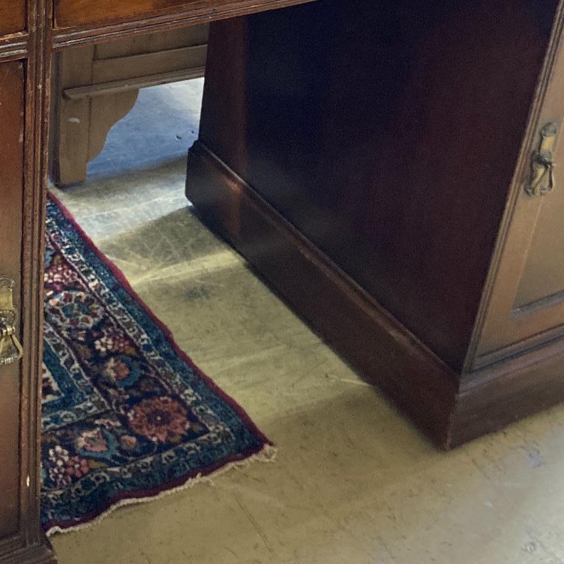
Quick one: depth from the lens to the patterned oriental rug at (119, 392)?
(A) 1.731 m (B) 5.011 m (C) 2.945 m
(A) 1.731 m

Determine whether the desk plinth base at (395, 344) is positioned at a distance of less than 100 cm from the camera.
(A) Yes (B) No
(B) No

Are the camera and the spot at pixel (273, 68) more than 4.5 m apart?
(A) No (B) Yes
(A) No

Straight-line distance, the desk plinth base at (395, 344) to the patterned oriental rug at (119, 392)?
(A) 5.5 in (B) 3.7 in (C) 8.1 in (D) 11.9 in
(D) 11.9 in

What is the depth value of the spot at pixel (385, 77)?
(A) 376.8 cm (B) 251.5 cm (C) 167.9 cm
(C) 167.9 cm

